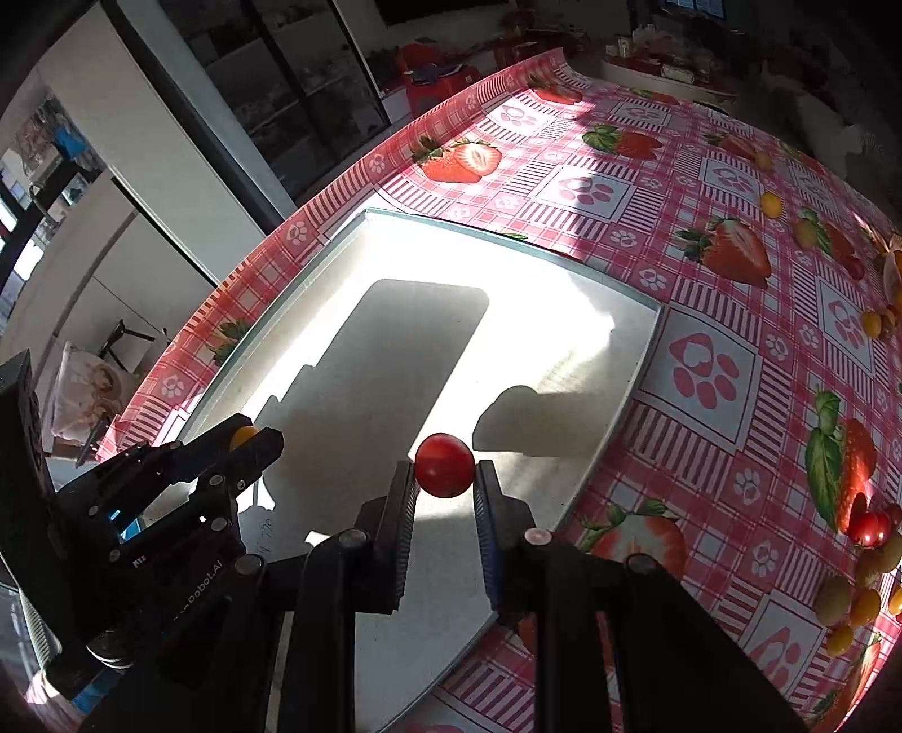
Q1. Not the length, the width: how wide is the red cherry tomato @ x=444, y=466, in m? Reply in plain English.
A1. Measured across, the red cherry tomato @ x=444, y=466 comes to 0.021 metres.

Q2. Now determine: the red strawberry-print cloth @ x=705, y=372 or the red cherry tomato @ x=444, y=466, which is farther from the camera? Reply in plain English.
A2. Of the red strawberry-print cloth @ x=705, y=372 and the red cherry tomato @ x=444, y=466, the one with the larger depth is the red strawberry-print cloth.

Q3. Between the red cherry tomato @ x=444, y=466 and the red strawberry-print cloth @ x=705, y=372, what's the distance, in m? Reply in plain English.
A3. Taking depth into account, the red cherry tomato @ x=444, y=466 and the red strawberry-print cloth @ x=705, y=372 are 0.148 metres apart.

